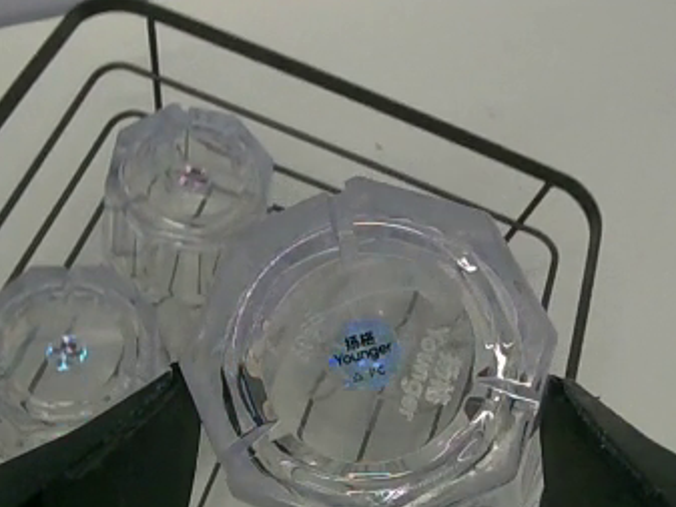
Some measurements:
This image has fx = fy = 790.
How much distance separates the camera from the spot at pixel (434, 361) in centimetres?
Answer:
14.1 centimeters
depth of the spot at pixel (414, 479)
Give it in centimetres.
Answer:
13.6 centimeters
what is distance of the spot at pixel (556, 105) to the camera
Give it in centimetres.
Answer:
52.0 centimeters
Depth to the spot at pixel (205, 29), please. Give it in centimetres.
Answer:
35.9 centimeters
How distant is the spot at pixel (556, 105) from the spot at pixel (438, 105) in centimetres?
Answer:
8.3 centimeters
